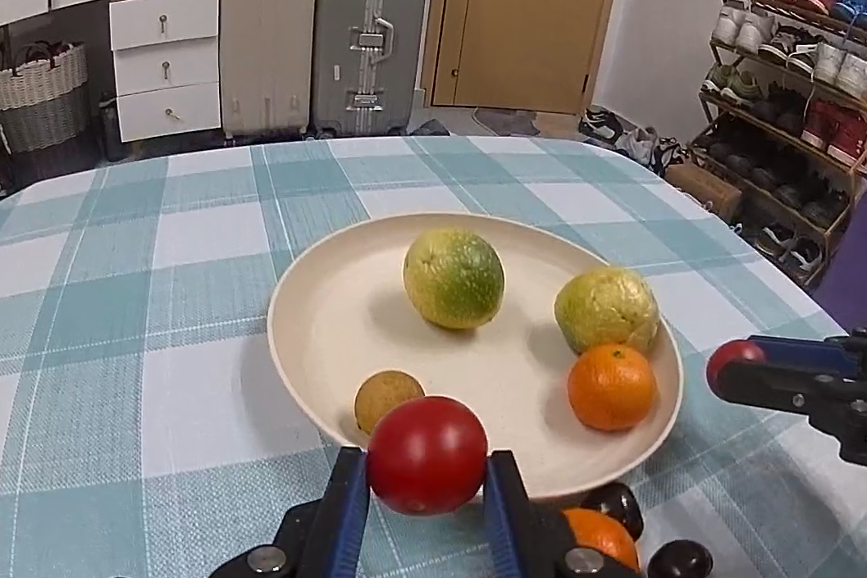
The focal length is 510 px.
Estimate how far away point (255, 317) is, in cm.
25.3
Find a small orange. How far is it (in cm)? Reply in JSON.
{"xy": [609, 383], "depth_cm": 19.9}
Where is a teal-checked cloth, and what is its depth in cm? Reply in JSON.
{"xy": [80, 416], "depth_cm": 18.7}
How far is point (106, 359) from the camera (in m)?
0.215
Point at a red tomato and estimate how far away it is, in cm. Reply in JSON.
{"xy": [427, 449], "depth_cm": 11.2}
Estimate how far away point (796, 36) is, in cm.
106.7
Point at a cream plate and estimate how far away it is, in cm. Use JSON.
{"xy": [345, 320], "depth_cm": 25.0}
